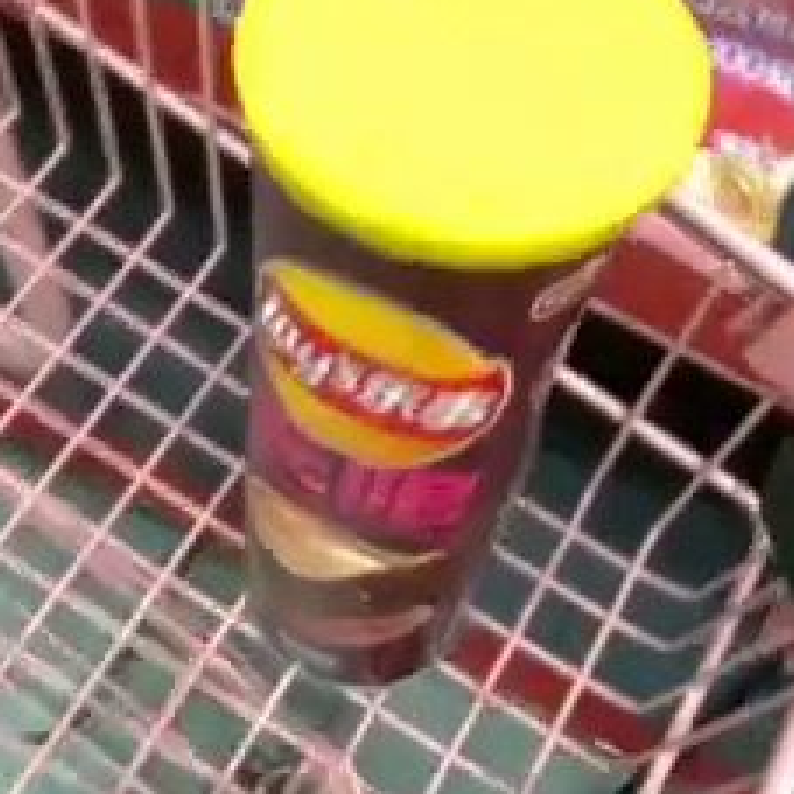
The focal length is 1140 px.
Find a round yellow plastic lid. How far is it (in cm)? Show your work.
Location: (473, 57)
Edge pixels: (239, 80), (708, 80)
Apparent span = 708 − 239 = 469 px
Physical span ≈ 7.0 cm
Depth = focal length × physical span ÷ apparent span = 1140 × 7.0 ÷ 469 = 17.0 cm
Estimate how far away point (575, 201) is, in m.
0.159
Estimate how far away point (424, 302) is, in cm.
17.1
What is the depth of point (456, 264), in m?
0.161
